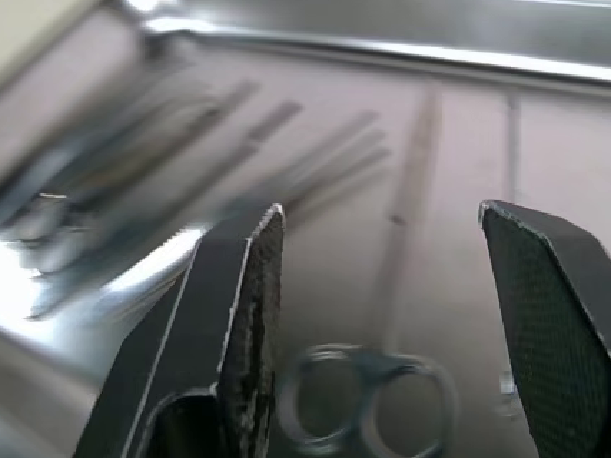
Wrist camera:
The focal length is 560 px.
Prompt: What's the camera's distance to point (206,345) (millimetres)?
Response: It's roughly 64mm from the lens.

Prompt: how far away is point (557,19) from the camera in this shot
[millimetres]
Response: Looks like 165mm.

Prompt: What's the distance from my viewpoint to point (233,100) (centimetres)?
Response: Maybe 22cm.

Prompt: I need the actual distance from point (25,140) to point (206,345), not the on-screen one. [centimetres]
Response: roughly 21cm

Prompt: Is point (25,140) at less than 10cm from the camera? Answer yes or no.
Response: No

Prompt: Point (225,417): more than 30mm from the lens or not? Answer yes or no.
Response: Yes

